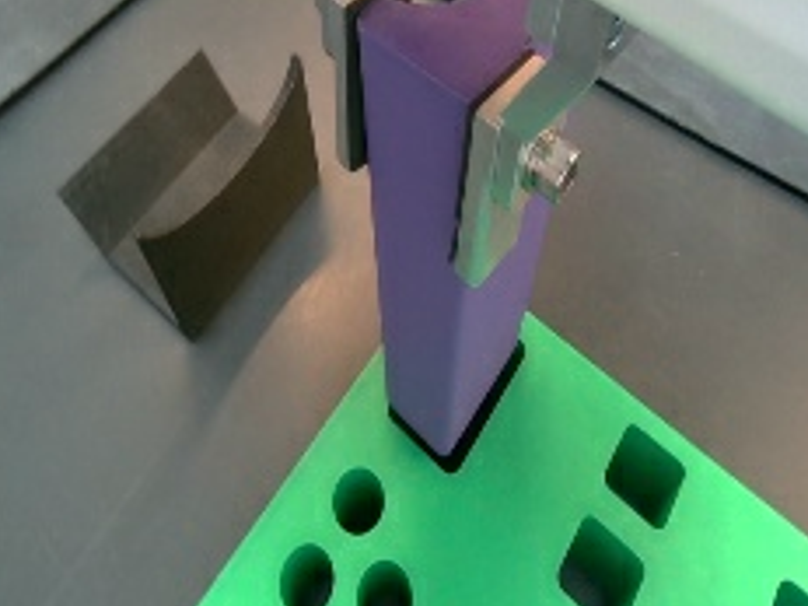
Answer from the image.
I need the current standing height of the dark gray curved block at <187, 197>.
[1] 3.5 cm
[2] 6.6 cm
[2]
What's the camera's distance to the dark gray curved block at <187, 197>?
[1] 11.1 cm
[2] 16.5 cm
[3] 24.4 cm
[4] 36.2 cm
[4]
